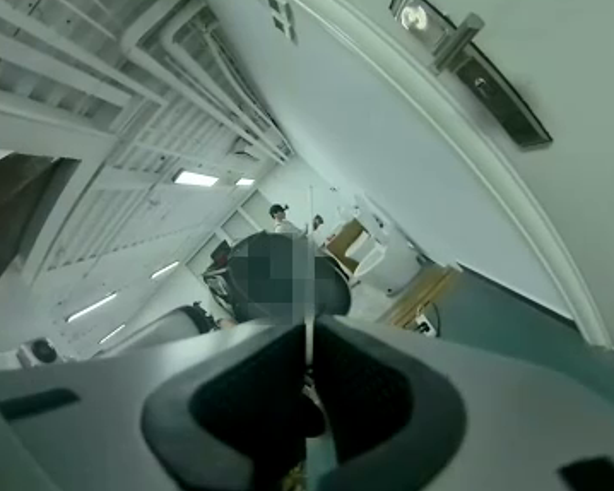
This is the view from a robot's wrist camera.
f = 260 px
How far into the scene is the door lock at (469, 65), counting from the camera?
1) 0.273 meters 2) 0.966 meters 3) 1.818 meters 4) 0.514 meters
1)
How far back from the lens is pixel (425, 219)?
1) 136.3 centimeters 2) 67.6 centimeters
1)
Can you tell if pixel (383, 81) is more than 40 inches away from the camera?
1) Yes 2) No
2)
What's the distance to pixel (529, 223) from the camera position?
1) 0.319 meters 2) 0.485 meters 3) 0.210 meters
2)
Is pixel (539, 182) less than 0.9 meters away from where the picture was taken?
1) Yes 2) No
1)
